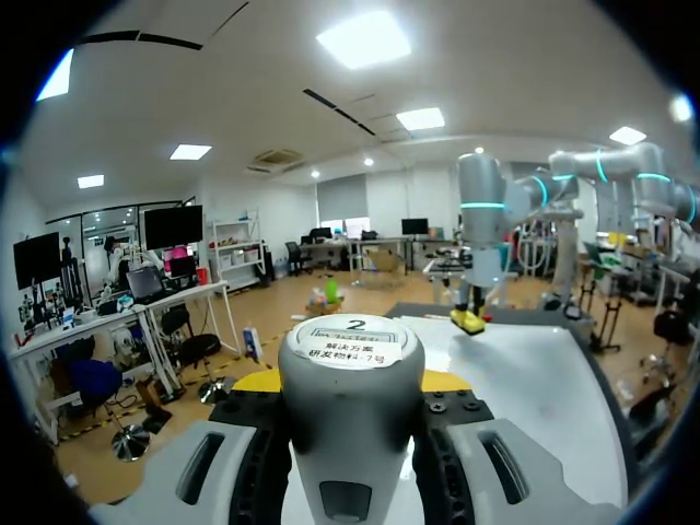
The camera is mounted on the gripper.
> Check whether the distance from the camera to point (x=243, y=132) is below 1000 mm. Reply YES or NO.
NO
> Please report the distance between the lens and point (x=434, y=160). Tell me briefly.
Point (x=434, y=160) appears at a camera distance of 176.7 in.
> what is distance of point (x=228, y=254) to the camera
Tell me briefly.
From where the picture was taken, point (x=228, y=254) is about 168.8 in away.
